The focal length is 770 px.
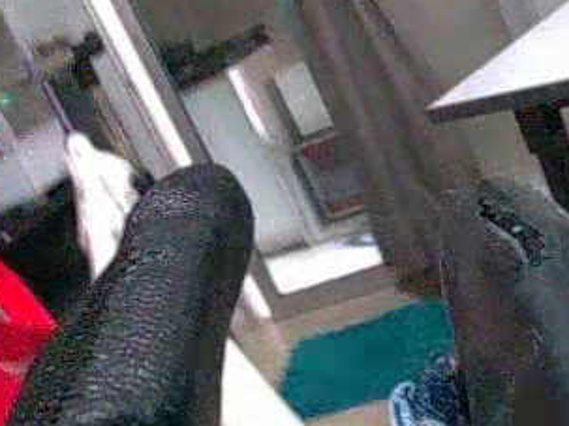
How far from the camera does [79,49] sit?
815 mm

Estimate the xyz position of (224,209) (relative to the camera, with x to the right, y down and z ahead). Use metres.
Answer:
(-0.007, 0.000, 0.085)

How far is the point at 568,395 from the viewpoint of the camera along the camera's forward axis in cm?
6.3

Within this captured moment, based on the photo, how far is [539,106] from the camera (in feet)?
2.002

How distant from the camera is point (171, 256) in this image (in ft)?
0.243

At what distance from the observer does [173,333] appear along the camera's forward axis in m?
0.067

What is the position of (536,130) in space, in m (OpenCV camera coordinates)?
(0.221, -0.073, 0.665)

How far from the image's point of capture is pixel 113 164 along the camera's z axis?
0.723 metres

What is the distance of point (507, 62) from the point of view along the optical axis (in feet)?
2.361

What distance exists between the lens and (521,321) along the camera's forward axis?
0.071m

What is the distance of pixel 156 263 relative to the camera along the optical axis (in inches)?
2.89
